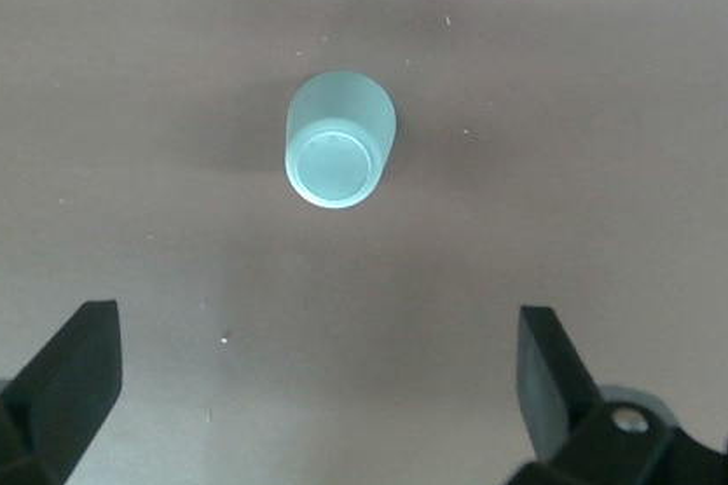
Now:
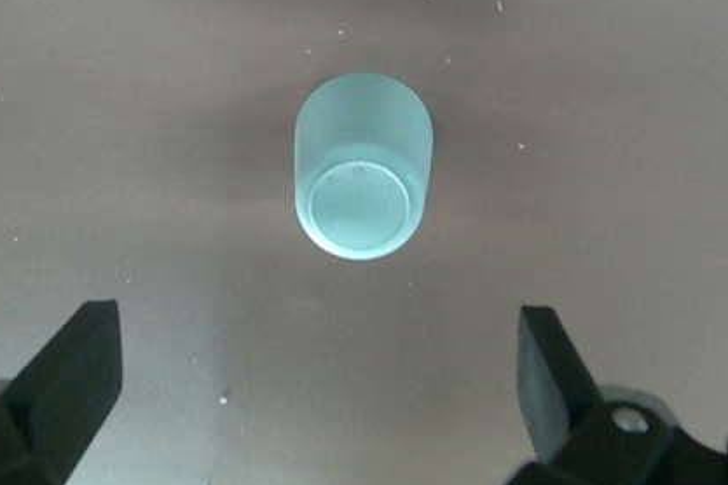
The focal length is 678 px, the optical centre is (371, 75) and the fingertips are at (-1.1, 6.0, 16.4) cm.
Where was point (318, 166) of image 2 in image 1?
[303, 135]
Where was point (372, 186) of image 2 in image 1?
[343, 150]
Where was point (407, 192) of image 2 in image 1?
[369, 157]
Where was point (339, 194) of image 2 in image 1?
[318, 156]
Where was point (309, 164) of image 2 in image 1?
[297, 134]
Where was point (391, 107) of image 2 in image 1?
[362, 94]
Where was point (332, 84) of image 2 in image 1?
[317, 78]
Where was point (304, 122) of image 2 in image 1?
[294, 107]
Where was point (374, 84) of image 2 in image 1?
[350, 77]
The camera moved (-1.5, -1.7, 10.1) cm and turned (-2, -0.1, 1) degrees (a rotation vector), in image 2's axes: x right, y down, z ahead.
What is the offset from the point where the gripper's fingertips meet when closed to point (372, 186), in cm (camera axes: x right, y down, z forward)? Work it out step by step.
Same point in image 1: (343, 150)
Lens distortion: small
Without the rotation = (343, 150) rotated by (2, 0.1, -1) degrees = (345, 127)
Shift in y = 127 − 186 = -59 px
Pixels from centre = 127 − 75 = 52 px
Depth = (focal length × move down − pixels from centre × move ahead) ÷ shift = (678 × (-1.7) − 52 × 10.1) ÷ (-59) = (-1152.6 − 525.2) ÷ (-59) = -1677.8 ÷ (-59) = 28.4 cm
Right of the camera = (x − centre x) × depth ÷ focal length = (372 − 371) × 28.4 ÷ 678 = 0.0 cm
Down from the camera = (y − centre y) × depth ÷ focal length = (186 − 75) × 28.4 ÷ 678 = 4.6 cm
Offset = (right, down, depth) − fingertips = (0.0, 4.6, 28.4) − (-1.1, 6.0, 16.4) = (1.1, -1.4, 12.0) cm
Between the fingers? no
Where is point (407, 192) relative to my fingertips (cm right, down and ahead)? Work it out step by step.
Same point in image 1: (369, 157)
Lens distortion: small
Without the rotation = (369, 157) rotated by (2, 0.1, -1) degrees = (371, 133)
Shift in y = 133 − 192 = -59 px
Pixels from centre = 133 − 75 = 58 px
Depth = (focal length × move down − pixels from centre × move ahead) ÷ shift = (678 × (-1.7) − 58 × 10.1) ÷ (-59) = (-1152.6 − 585.8) ÷ (-59) = -1738.4 ÷ (-59) = 29.5 cm
Right of the camera = (x − centre x) × depth ÷ focal length = (407 − 371) × 29.5 ÷ 678 = 1.6 cm
Down from the camera = (y − centre y) × depth ÷ focal length = (192 − 75) × 29.5 ÷ 678 = 5.1 cm
Offset = (right, down, depth) − fingertips = (1.6, 5.1, 29.5) − (-1.1, 6.0, 16.4) = (2.7, -0.9, 13.1) cm
Between the fingers? no
